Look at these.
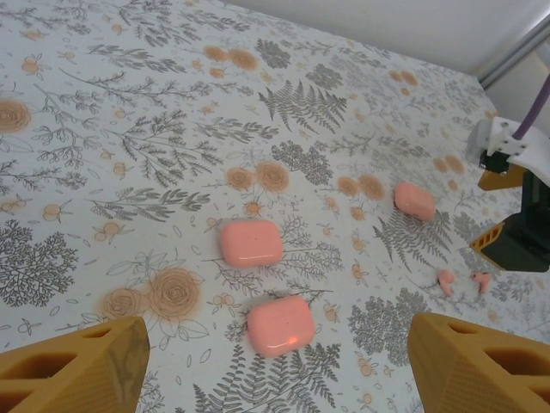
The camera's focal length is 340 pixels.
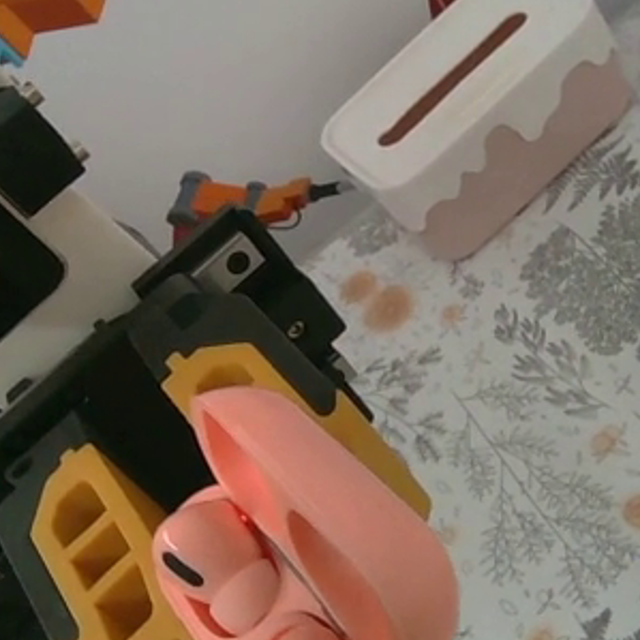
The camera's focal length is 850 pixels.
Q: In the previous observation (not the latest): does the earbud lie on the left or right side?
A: right
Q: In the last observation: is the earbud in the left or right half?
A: left
